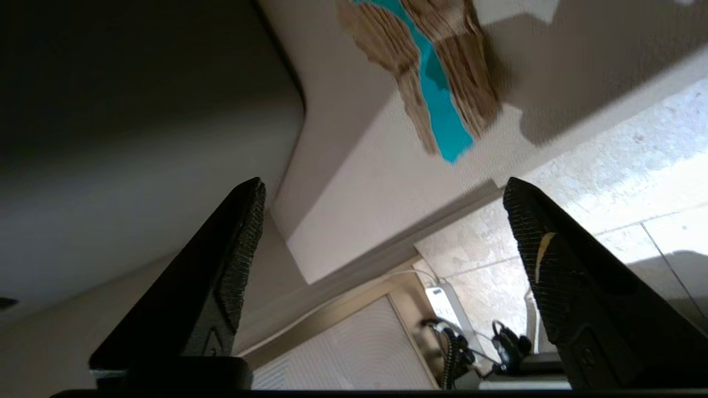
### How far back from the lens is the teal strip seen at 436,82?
0.172 m from the camera.

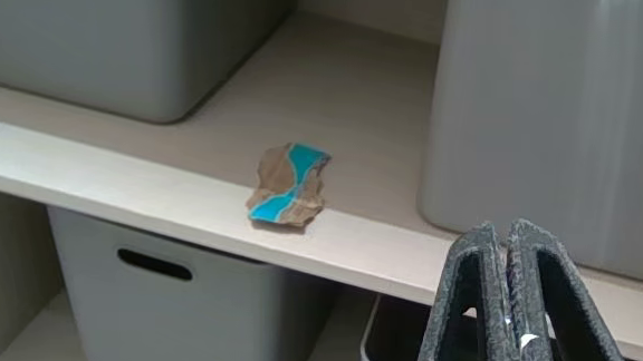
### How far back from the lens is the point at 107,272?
0.795 m from the camera.

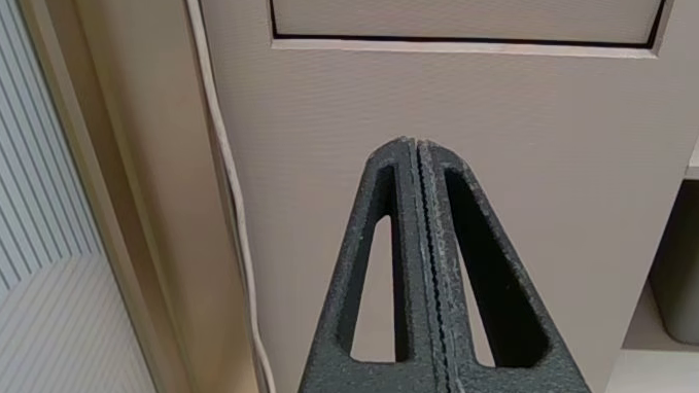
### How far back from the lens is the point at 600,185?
0.605 m from the camera.

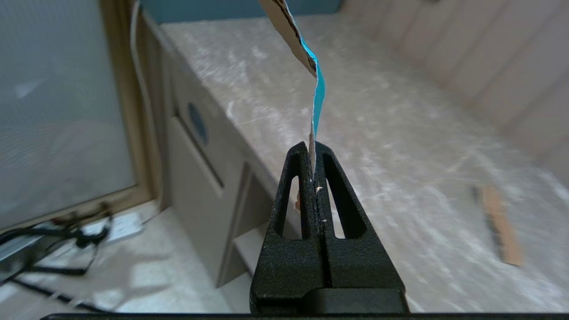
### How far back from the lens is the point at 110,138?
0.924 m from the camera.

